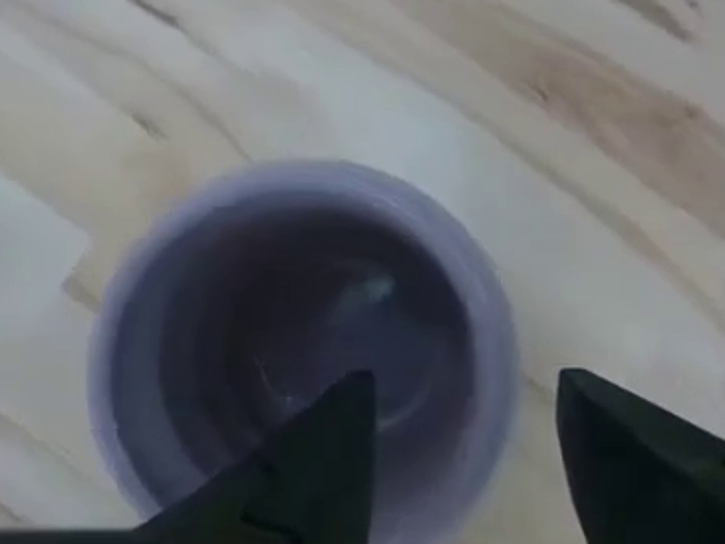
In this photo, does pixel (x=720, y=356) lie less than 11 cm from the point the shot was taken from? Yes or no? no
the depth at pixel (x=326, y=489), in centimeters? 6.7 cm
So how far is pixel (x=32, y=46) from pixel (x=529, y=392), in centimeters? 21.8 cm
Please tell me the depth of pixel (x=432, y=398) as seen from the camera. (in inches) 8.6 in
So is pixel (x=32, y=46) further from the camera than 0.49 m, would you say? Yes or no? no
